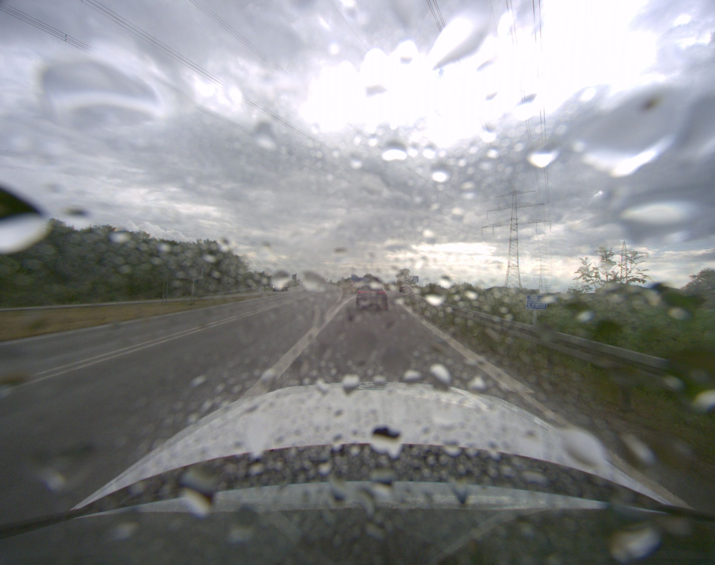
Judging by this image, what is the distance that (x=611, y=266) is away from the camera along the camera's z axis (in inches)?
280

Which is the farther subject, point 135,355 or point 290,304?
point 290,304

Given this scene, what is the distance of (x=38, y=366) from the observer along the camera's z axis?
4.97 m

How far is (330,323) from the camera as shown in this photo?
31.7 feet

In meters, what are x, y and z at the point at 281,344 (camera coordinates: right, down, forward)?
(-1.98, 1.53, 6.54)

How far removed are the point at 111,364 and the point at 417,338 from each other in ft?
21.6

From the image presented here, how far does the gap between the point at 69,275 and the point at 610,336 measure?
112 m

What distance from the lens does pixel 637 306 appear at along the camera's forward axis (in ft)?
22.0

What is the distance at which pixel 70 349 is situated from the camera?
627cm

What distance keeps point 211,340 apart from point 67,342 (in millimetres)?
3884

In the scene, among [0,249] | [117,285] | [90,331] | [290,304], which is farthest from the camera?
[0,249]

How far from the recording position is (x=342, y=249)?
167 ft

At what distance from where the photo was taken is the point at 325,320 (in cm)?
1050

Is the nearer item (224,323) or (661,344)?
(661,344)

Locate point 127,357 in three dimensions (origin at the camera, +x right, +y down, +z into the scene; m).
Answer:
(-4.88, 1.58, 5.56)

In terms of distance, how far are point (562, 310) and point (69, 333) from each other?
1486 cm

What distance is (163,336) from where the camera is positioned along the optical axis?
7.66m

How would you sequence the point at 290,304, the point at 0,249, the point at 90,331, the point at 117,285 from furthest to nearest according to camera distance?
the point at 0,249 > the point at 117,285 > the point at 290,304 > the point at 90,331

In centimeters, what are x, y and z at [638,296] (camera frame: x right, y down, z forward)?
(679, 38, 658)

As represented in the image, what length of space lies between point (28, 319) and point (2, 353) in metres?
9.14

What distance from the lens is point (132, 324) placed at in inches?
407

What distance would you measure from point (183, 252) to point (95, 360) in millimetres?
47789

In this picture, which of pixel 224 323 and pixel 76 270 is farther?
pixel 76 270
